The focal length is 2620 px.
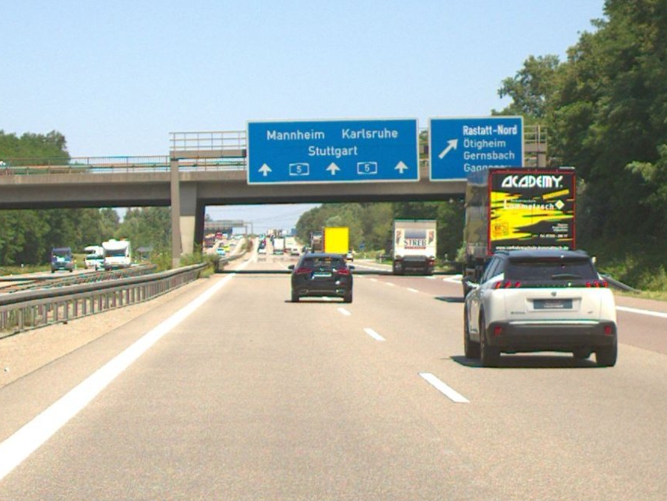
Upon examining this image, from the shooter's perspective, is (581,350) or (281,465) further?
(581,350)

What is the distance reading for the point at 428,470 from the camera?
60.6 feet

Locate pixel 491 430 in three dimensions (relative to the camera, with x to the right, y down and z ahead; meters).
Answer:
(1.36, 1.53, 22.48)

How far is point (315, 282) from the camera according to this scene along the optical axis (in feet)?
241

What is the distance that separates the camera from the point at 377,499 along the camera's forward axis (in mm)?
16290

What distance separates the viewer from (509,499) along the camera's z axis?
53.5 ft

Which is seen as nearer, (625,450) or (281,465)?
(281,465)

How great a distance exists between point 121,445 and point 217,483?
3562 millimetres

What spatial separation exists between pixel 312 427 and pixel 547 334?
979 centimetres

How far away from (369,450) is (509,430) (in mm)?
2561

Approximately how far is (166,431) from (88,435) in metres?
0.68

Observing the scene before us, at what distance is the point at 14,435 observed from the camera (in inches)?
860

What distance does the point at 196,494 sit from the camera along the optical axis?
16675mm

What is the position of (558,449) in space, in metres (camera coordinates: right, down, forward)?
(1.77, 1.55, 20.59)

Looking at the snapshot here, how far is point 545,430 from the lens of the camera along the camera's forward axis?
73.8ft

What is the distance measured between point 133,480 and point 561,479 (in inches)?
114

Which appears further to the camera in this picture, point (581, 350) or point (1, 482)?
point (581, 350)

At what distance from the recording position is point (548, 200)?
7520 centimetres

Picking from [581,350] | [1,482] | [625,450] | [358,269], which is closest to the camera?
[1,482]

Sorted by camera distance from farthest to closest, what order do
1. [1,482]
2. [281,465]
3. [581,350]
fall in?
[581,350] → [281,465] → [1,482]

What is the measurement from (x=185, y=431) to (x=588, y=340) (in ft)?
36.8

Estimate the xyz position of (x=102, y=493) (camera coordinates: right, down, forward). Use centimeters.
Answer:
(-147, 154, 1669)

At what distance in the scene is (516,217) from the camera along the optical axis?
2946 inches
